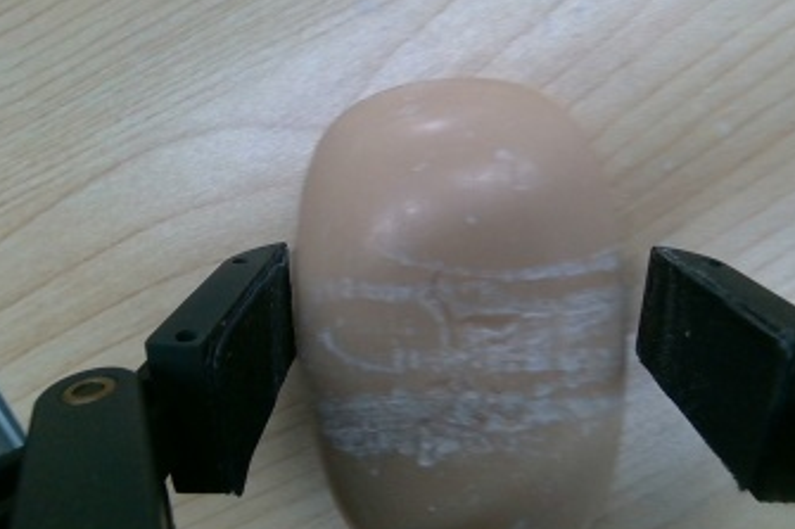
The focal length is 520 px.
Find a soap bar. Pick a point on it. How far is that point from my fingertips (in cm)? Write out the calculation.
Where the fingertips would meet: pixel (461, 279), depth ≈ 11.2 cm
Soap bar: pixel (459, 288), depth ≈ 7.2 cm
Ahead = object depth − fingertip depth = 7.2 − 11.2 = -4.0 cm
Right of the fingertips ≈ -0.4 cm
Down from the fingertips ≈ 0.0 cm
Distance = √(ahead² + right² + down²) = √((-4.0)² + (-0.4)² + 0.0²) = 4.0 cm
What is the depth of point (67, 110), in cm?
10.3
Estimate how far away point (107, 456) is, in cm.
5.2
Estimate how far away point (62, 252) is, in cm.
10.8
